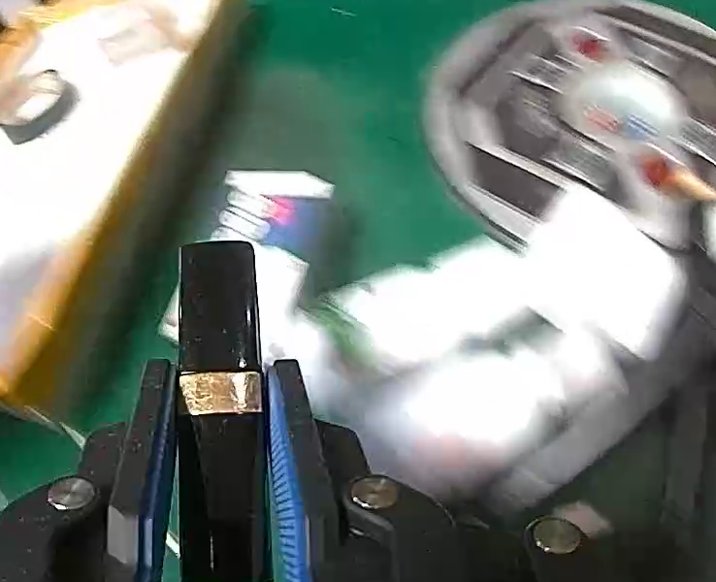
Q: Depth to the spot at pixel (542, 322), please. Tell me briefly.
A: About 0.187 m from the camera.
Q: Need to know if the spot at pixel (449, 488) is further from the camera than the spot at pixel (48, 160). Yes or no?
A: No.
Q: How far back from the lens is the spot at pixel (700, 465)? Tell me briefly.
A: Around 0.153 m.
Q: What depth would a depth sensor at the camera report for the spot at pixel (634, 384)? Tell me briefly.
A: Depth: 0.158 m.
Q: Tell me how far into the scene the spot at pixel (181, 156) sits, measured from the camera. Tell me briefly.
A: 0.283 m or so.
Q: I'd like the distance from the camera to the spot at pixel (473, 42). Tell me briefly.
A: I'd say 0.304 m.
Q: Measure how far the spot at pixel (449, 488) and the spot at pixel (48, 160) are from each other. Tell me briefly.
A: approx 0.291 m
